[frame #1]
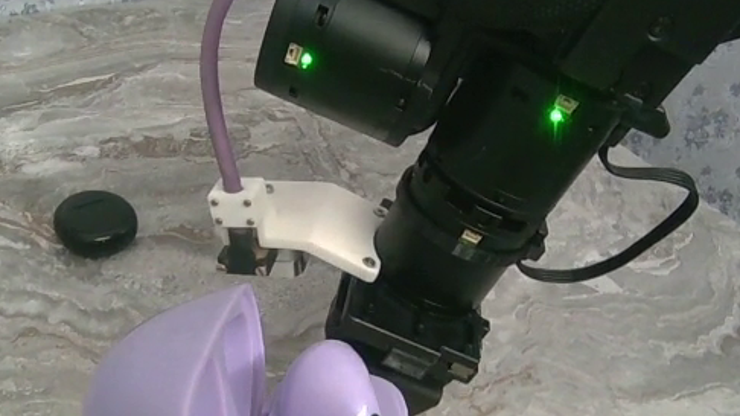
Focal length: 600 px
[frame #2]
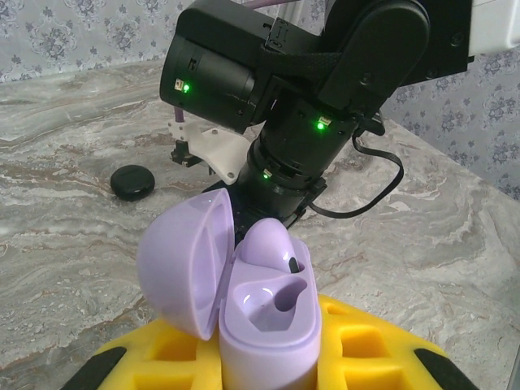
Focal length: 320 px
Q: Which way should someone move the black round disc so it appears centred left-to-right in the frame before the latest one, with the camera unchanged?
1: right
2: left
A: 1
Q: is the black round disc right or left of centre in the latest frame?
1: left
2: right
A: 1
